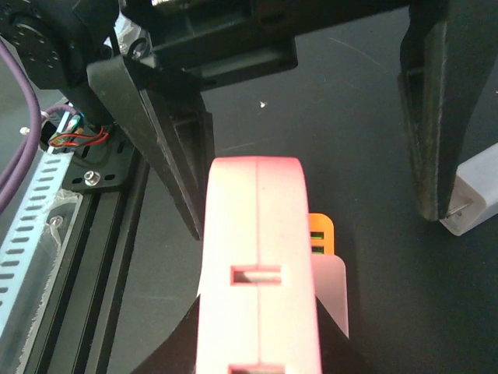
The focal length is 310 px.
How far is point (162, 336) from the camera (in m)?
0.208
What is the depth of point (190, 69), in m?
0.141
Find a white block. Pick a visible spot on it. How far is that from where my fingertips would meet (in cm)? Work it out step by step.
Where the fingertips would meet: pixel (254, 294), depth: about 9.6 cm
White block: pixel (475, 195), depth: about 16.5 cm
Forward = object depth - fingertip depth = 16.5 - 9.6 = 6.9 cm
Right of the fingertips: about 12.3 cm
Down from the fingertips: about -2.9 cm
Total distance = sqrt(forward^2 + right^2 + down^2) = sqrt(6.9^2 + 12.3^2 + (-2.9)^2) = 14.4 cm
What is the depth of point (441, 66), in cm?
8.6
